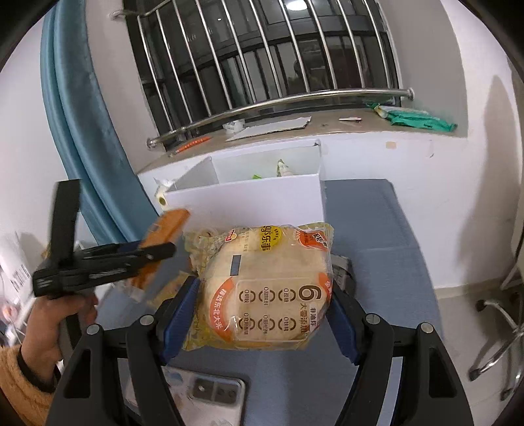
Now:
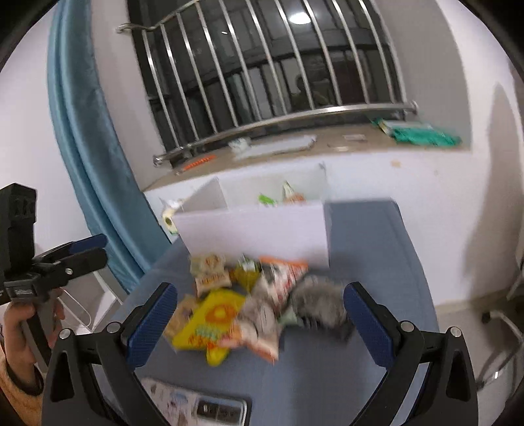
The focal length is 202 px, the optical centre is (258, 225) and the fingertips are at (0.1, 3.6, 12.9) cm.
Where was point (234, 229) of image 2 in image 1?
[227, 201]
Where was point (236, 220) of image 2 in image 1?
[229, 192]
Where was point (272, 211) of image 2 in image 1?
[265, 182]
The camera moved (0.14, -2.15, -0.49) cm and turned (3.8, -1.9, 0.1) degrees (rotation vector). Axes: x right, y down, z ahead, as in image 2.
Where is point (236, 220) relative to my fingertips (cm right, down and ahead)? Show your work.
Same point in image 1: (229, 192)
Lens distortion: small
Without the rotation = (229, 192) rotated by (-3.8, 1.9, -0.1) degrees = (236, 206)
Disparity in y = 206 - 220 = -14 px
Pixels from centre = 206 - 225 = -19 px
Depth = (focal length · move down - pixels from centre · move ahead) / disparity = (202 · (-2.15) - (-19) · (-0.49)) / (-14) = (-434.3 - 9.31) / (-14) = -443.61 / (-14) = 31.7 cm
Right of the camera = (x - centre x) · depth / focal length = (236 - 258) · 31.7 / 202 = -3.5 cm
Down from the camera = (y - centre y) · depth / focal length = (220 - 225) · 31.7 / 202 = -0.8 cm
From the fingertips = (right, down, depth) - fingertips = (-3.5, -0.8, 31.7) - (0.1, 3.6, 12.9) = (-3.6, -4.4, 18.8) cm
Between the fingers? no
